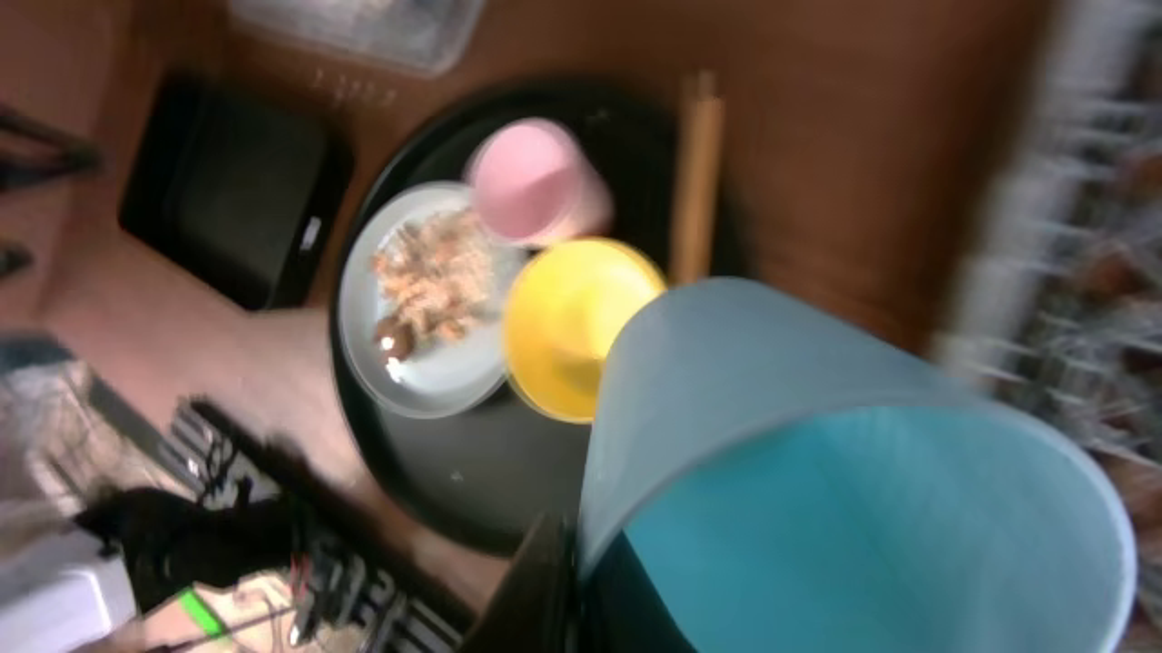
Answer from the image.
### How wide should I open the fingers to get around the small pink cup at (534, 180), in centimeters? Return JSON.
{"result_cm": 7.9}

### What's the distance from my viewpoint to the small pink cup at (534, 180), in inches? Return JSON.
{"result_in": 15.0}

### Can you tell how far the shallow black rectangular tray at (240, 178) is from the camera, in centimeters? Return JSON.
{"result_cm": 61.2}

